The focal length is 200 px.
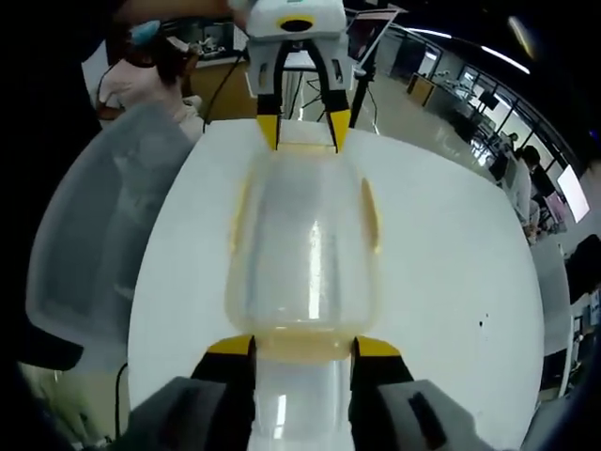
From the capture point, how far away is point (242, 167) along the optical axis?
33.2 cm

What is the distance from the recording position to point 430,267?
27.9 cm

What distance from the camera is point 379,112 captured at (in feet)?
7.074

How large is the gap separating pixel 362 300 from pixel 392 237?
0.123 meters

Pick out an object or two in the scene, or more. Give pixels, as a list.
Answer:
- chair (95, 234)

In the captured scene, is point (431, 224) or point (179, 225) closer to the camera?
point (179, 225)

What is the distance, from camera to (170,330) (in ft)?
0.628

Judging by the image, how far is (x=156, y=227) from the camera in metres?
0.255

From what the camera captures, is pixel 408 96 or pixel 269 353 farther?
pixel 408 96

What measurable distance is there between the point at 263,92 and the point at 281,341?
20.9 cm

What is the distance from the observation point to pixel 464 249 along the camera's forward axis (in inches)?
12.22

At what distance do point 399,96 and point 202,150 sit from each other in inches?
175.34

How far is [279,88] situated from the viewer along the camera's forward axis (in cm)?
15.0

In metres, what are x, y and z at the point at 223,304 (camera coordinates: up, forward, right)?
(-0.078, 0.220, -0.095)

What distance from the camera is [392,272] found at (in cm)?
26.7

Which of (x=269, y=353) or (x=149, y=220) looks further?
(x=149, y=220)

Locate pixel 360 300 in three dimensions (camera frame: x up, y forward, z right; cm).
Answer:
(-7.4, 23.5, 7.3)
